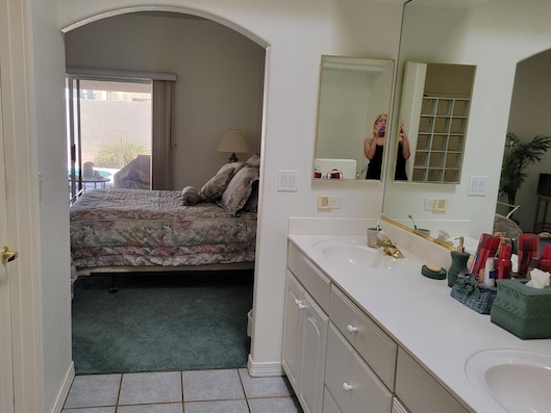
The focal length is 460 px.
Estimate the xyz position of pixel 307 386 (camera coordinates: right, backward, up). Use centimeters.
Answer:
(16, -220, -88)

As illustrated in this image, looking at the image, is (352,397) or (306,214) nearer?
(352,397)

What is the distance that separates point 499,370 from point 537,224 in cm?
67

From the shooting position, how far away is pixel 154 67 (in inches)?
234

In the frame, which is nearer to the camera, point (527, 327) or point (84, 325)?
point (527, 327)

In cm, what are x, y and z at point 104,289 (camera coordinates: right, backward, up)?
(-152, -399, -74)

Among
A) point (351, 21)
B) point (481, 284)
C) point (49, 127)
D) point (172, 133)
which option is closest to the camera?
point (481, 284)

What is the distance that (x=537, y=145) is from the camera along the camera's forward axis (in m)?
1.68

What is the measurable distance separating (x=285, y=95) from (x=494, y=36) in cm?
103

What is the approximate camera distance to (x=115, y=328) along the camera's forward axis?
3.24m

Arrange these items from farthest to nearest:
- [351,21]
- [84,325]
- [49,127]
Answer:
[84,325], [351,21], [49,127]

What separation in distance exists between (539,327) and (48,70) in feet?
6.97

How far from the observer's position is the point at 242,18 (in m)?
2.40

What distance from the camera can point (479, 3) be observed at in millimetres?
2008

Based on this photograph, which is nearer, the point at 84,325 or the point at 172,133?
the point at 84,325

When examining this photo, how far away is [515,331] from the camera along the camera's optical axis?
1408mm

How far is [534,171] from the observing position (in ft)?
5.58

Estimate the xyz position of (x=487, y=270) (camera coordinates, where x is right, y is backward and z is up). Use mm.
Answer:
(768, -1676, -235)

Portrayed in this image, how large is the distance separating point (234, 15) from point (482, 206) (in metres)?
1.54

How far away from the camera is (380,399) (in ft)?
4.73

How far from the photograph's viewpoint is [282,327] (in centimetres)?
273

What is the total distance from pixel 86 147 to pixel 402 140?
481 centimetres

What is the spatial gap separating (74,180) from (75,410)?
431 centimetres
